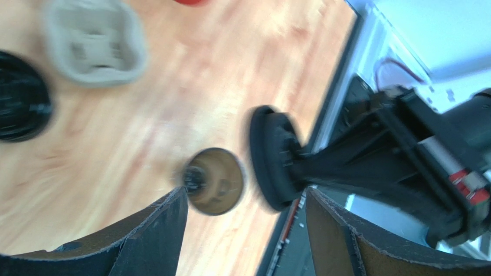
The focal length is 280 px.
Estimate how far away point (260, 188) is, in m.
0.205
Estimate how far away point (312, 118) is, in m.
0.587
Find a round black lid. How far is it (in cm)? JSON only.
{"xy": [9, 105], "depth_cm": 29.3}
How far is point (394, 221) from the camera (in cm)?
69.9
